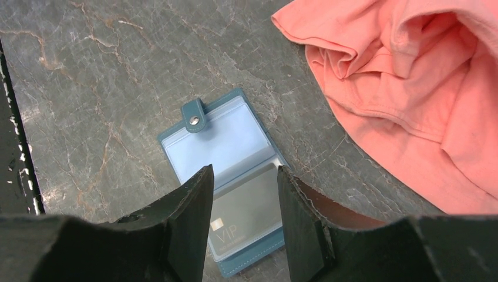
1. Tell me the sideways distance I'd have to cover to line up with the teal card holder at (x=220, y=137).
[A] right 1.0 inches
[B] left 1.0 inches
B
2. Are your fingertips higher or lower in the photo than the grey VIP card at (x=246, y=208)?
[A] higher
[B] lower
A
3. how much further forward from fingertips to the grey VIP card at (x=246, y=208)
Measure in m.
0.020 metres
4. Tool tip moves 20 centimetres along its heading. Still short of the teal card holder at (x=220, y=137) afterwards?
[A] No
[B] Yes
A
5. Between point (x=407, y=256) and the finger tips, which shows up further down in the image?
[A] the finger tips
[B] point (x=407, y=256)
B
